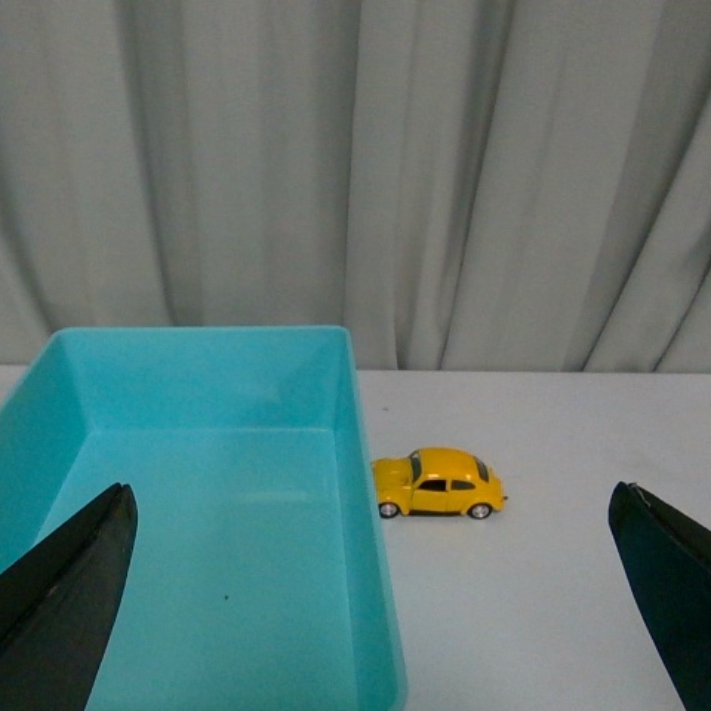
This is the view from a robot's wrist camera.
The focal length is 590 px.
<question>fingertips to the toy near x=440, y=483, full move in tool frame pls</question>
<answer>Right: 86 mm, down: 220 mm and forward: 250 mm</answer>
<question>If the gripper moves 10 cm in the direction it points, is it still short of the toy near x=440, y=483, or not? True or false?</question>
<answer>True</answer>
